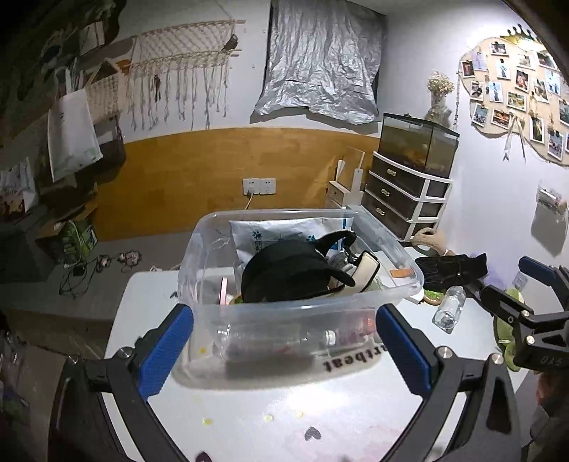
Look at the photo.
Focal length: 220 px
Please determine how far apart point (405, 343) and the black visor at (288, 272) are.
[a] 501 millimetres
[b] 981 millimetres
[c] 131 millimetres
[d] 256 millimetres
d
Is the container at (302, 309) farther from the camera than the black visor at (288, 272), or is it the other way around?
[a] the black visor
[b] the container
a
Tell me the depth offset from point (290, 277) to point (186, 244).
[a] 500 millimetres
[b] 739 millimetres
b
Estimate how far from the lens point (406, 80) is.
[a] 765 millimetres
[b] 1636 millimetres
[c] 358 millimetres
a
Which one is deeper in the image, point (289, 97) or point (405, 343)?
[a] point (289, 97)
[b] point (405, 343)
a
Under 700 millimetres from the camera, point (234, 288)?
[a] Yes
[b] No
a
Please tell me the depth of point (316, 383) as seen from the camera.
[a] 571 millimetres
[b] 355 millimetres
b
